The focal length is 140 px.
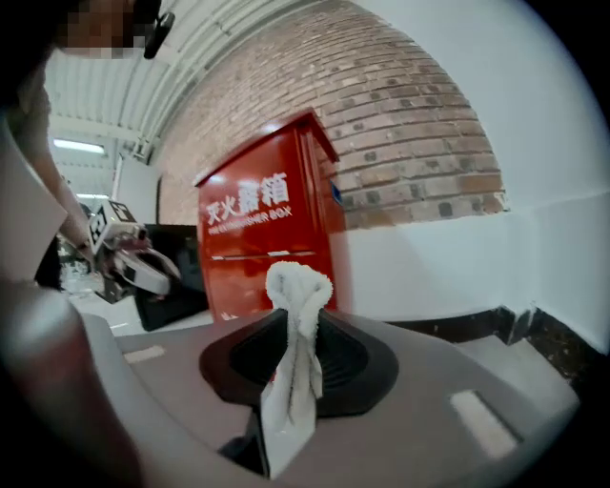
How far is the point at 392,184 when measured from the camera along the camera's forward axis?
14.17 inches

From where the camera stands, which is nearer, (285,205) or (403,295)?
(285,205)

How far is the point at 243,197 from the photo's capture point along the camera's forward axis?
24.7 centimetres

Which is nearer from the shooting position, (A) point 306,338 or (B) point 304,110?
(A) point 306,338

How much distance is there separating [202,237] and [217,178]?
152mm

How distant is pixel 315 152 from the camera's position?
19.8 centimetres

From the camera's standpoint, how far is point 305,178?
7.64 inches

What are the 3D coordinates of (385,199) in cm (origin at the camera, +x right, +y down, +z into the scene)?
(23.8, -11.4, 37.2)

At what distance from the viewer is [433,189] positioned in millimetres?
308

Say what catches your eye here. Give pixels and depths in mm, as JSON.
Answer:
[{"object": "cloth", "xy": [296, 354], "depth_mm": 99}]

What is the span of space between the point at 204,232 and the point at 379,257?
45.8 cm

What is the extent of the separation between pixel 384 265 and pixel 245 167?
40.1 cm

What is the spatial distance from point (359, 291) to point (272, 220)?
32.0cm

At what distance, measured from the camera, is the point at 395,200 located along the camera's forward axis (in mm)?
360

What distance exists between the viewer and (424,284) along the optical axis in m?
0.296

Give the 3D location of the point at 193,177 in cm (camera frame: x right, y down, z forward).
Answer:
(-82.2, -46.5, 88.5)

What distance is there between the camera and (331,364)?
3.20 inches

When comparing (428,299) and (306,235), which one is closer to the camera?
(306,235)
